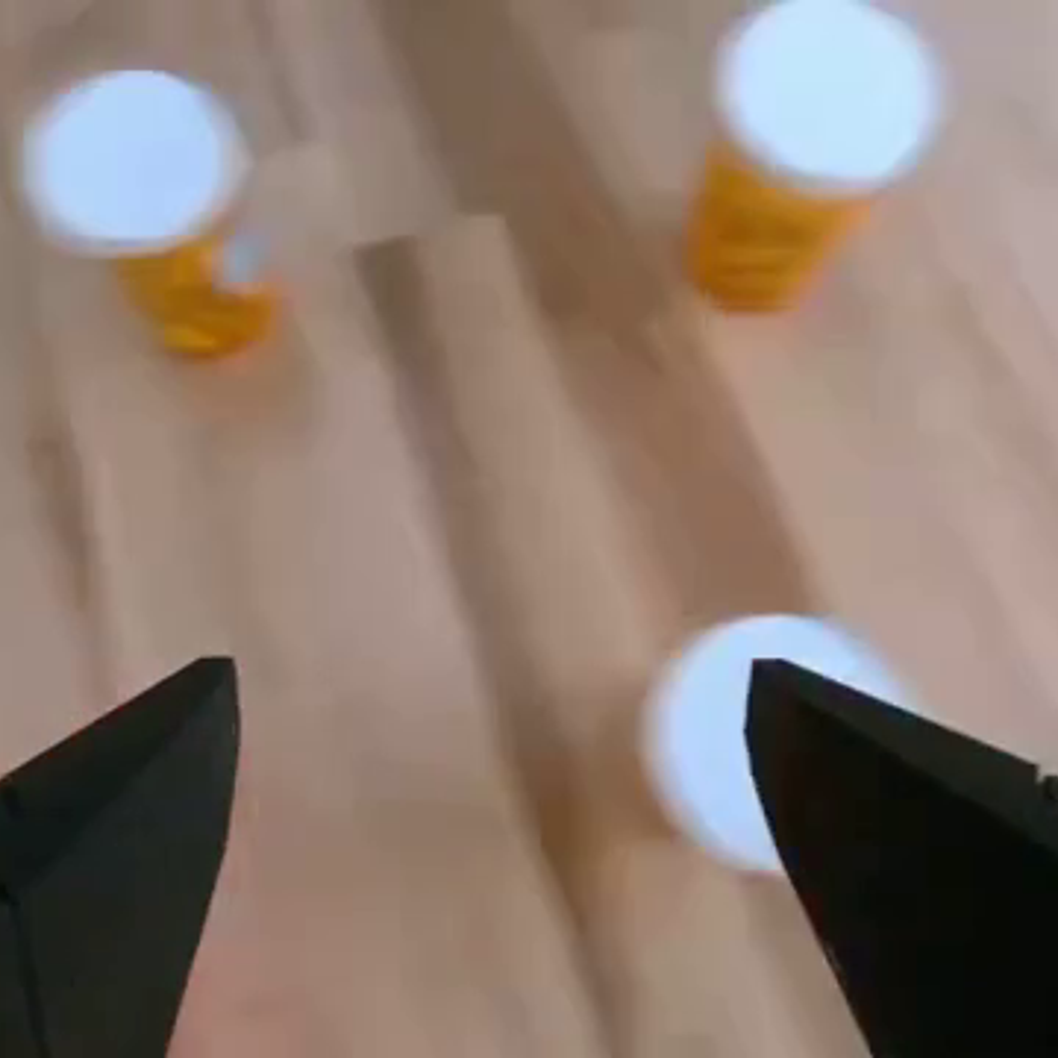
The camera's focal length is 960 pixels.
Question: Estimate the distance from the camera to the pill bottle near [136, 151]. [inches]
Answer: Close to 8.3 inches.

Question: Before the grasp: does the pill bottle near [136, 151] fit within a 0.9 inches grip aperture? Reply YES or NO.
Answer: NO

Question: Can u tell how long the pill bottle near [136, 151] is
[inches]
Answer: It's about 2.8 inches long.

